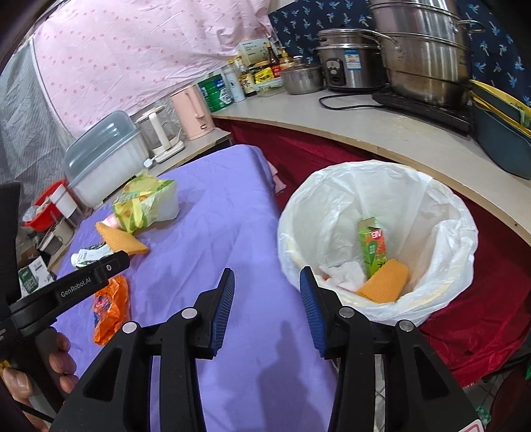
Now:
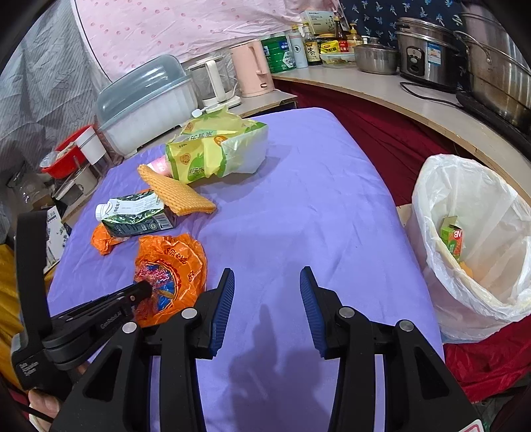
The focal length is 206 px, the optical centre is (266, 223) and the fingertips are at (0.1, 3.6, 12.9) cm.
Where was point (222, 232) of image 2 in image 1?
[150, 267]
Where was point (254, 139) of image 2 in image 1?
[163, 195]
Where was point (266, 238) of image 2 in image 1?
[176, 268]
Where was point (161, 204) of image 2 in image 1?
[111, 251]
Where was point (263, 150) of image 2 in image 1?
[176, 200]
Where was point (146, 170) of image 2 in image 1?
[101, 226]
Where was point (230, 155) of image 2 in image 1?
[147, 211]
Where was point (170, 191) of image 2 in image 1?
[116, 241]
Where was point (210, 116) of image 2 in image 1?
[139, 179]
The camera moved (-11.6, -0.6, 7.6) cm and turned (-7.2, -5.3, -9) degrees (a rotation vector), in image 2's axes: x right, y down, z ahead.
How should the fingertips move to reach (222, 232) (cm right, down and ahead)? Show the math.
In image 1: (150, 267)
Lens distortion: too large to triangulate
Depth by eye ≈ 24.5 cm
Right of the camera = (x − centre x) × depth / focal length = (222 − 266) × 24.5 / 206 = -5.2 cm
Down from the camera = (y − centre y) × depth / focal length = (232 − 223) × 24.5 / 206 = 1.1 cm
From the fingertips = (right, down, depth) − fingertips = (-5.2, 1.1, 24.5) − (0.1, 3.6, 12.9) = (-5.3, -2.5, 11.6) cm
If I closed now, would that point be between the fingertips? no
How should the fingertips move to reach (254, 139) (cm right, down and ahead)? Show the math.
In image 1: (163, 195)
Lens distortion: too large to triangulate
Depth by eye ≈ 24.9 cm
Right of the camera ≈ -1.6 cm
Down from the camera ≈ -10.7 cm
From the fingertips = (right, down, depth) − fingertips = (-1.6, -10.7, 24.9) − (0.1, 3.6, 12.9) = (-1.7, -14.3, 12.0) cm
If I closed now, would that point be between the fingertips? no
